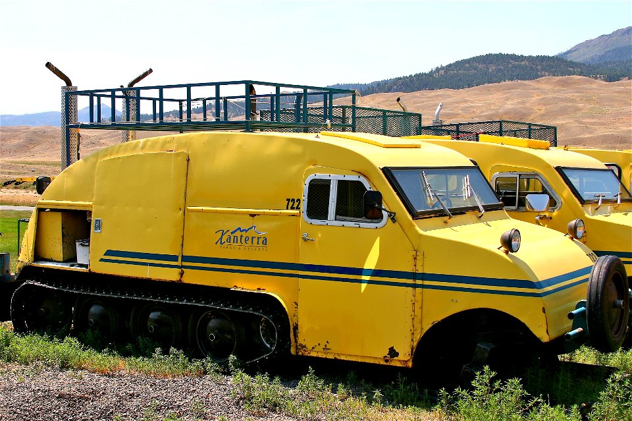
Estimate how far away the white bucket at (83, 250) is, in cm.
1051.6
